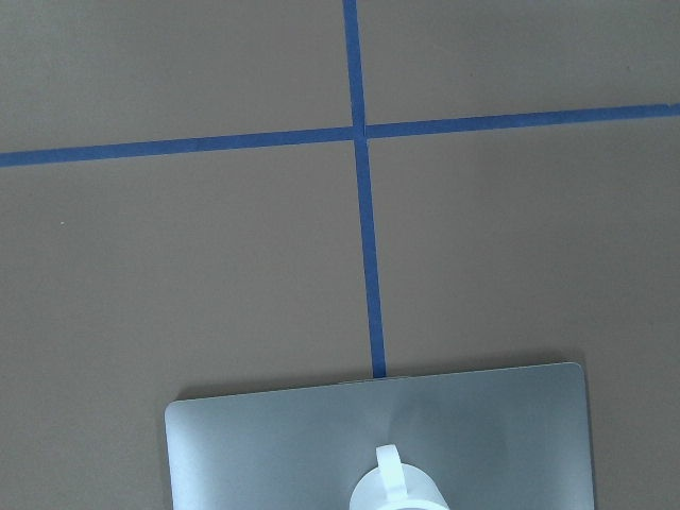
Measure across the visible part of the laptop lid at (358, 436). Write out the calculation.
Real size ≈ 30.8 cm
Edge pixels: (166, 436), (590, 436)
Size in pixels = 590 − 166 = 424 px
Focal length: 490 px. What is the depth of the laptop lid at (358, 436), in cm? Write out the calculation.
Depth = focal length × real size / size in pixels = 490 × 30.8 / 424 = 35.6 cm
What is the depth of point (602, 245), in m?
0.370
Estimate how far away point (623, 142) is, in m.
0.370
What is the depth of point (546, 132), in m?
0.368
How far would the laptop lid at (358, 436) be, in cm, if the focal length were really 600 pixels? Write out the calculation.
Depth = focal length × real size / size in pixels = 600 × 30.8 / 424 = 43.6 cm
